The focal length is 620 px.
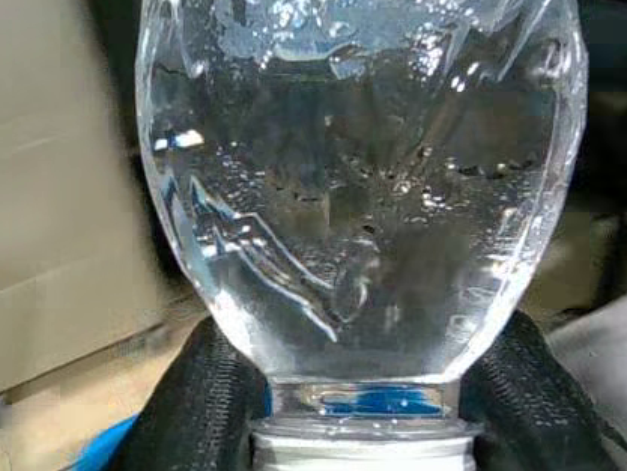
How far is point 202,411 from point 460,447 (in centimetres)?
2.8

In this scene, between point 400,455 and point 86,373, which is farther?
point 86,373

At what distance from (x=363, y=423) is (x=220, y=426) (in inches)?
0.62

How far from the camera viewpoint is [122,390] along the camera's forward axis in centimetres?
85.3

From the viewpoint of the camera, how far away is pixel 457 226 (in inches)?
3.07

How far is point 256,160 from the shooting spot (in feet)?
0.263

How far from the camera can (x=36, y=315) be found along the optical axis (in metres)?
0.770

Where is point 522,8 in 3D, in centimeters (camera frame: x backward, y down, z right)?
(-8.1, -2.9, 2.7)

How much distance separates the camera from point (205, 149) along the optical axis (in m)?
0.080

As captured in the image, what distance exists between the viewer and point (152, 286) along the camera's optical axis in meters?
0.850

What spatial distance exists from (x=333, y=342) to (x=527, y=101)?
0.131ft

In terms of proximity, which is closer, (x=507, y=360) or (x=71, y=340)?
(x=507, y=360)

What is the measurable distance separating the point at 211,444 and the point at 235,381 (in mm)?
10

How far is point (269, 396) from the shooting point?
72mm

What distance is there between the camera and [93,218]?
2.407ft

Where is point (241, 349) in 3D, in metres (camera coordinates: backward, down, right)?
(-0.075, 0.014, -0.009)

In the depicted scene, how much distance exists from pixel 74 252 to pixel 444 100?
735mm

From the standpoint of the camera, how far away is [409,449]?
62 mm

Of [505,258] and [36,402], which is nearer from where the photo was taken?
[505,258]

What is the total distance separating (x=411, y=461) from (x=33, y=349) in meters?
0.842

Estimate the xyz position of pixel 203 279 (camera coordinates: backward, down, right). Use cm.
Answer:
(-7.8, 0.6, -1.4)
